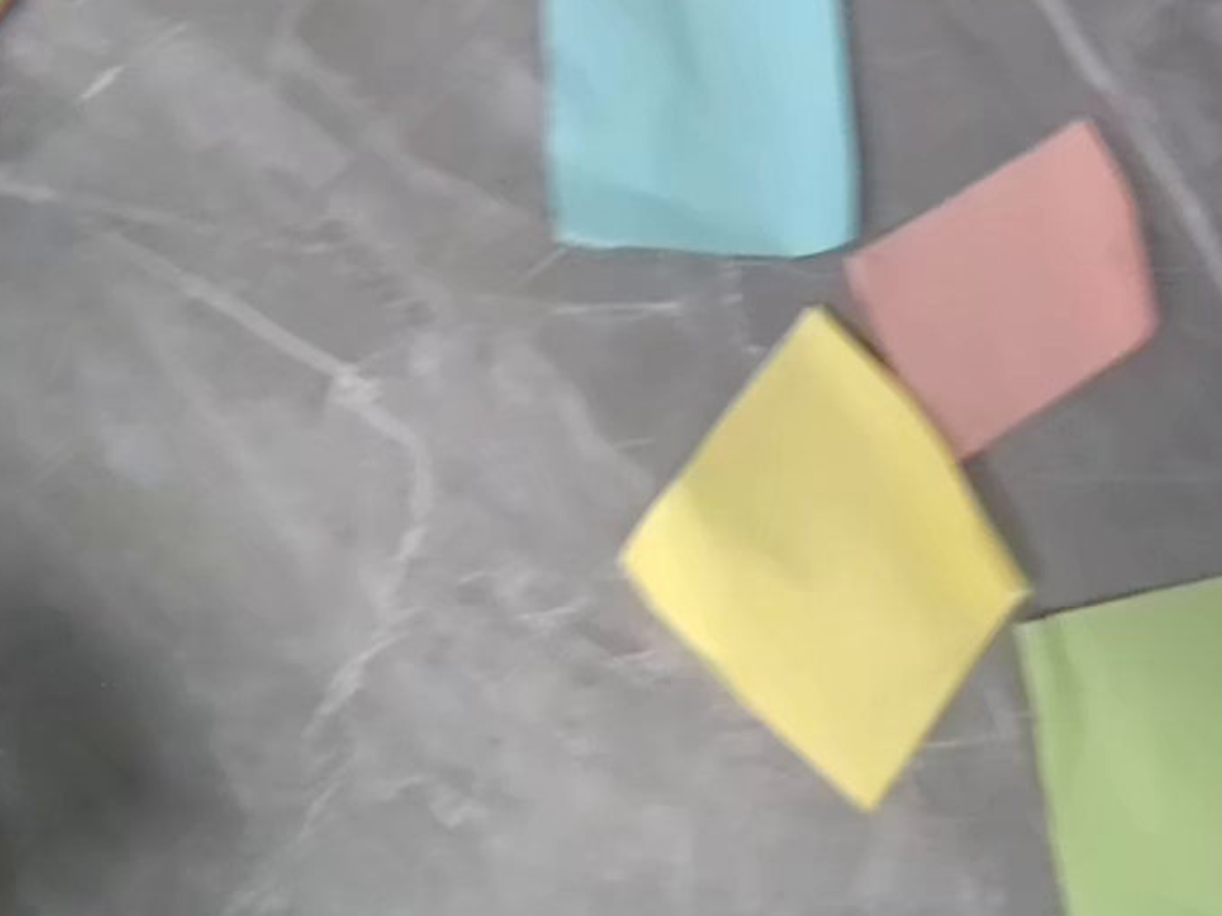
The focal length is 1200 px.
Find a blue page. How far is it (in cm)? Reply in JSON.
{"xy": [685, 32], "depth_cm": 29.1}
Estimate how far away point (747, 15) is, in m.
0.293
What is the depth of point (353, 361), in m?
0.273
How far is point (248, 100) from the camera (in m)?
0.282
